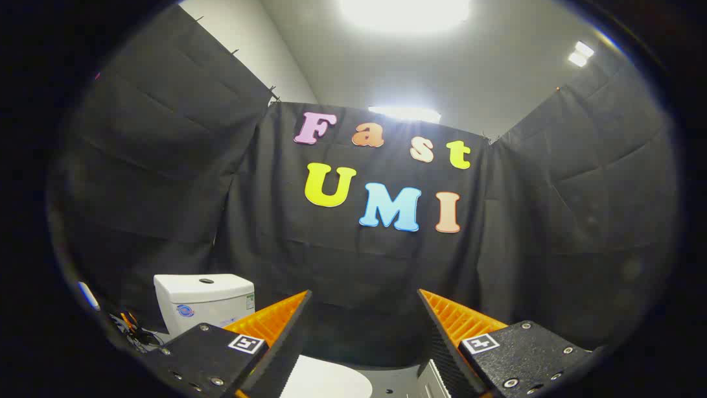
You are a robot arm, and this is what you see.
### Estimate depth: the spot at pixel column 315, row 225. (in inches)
~50.1 inches.

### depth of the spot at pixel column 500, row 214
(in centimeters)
~106.0 centimeters.

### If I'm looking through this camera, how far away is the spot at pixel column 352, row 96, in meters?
~3.164 meters.

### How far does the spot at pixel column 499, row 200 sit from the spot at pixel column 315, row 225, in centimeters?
~120.7 centimeters.

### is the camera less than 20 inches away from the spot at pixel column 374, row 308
No.

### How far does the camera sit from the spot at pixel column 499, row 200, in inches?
~43.9 inches.

